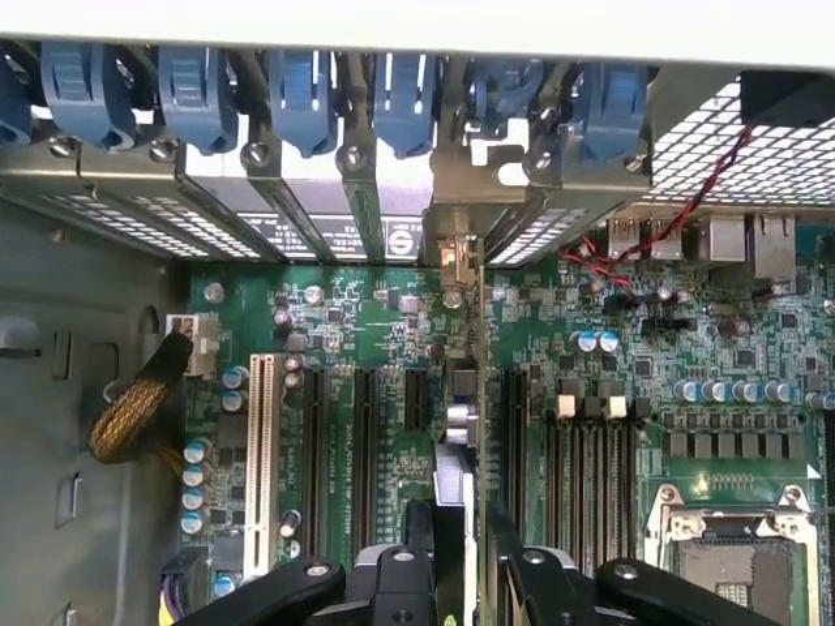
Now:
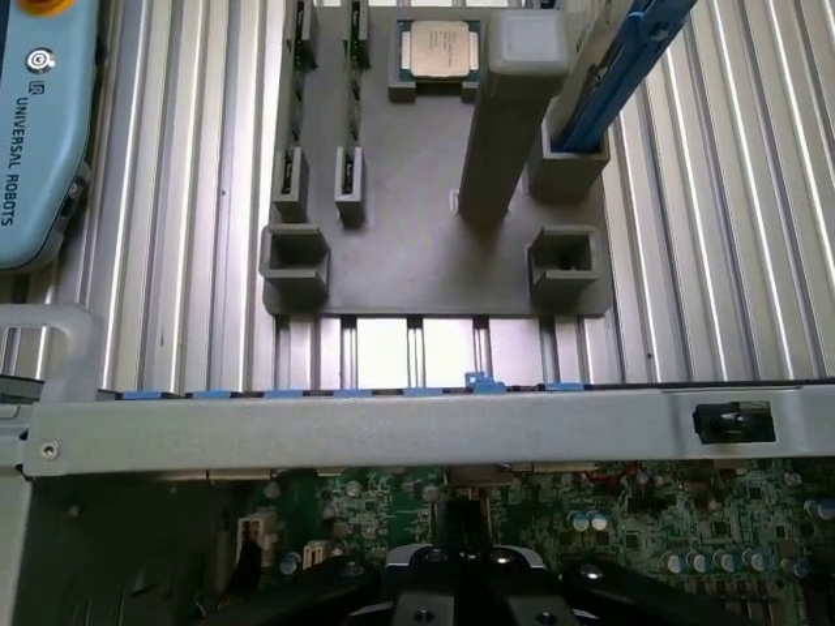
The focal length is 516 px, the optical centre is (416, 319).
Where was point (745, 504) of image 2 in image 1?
[775, 332]
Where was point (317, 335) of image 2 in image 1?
hidden
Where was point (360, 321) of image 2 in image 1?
hidden
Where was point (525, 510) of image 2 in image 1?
[520, 328]
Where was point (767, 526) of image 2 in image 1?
[797, 357]
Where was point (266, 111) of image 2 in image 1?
out of view
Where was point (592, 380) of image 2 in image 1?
hidden
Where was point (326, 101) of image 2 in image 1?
out of view
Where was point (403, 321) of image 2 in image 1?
hidden
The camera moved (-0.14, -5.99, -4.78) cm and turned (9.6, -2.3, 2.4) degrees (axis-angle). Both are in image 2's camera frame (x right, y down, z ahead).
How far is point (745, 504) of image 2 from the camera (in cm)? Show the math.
In image 1: (775, 332)
Lens distortion: small
Without the rotation = (775, 332) rotated by (-9.6, 2.3, -2.4) degrees = (815, 405)
Shift in y = 405 - 504 = -99 px
Pixels from centre = 405 - 319 = 86 px
Depth = (focal length · move down - pixels from centre · move ahead) / shift = (516 · (-5.99) - 86 · (-4.78)) / (-99) = (-3090.84 - (-411.08)) / (-99) = -2679.76 / (-99) = 27.1 cm
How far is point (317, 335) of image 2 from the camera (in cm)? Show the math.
In image 1: hidden, so can't triangulate
Depth by eye ≈ 30.6 cm
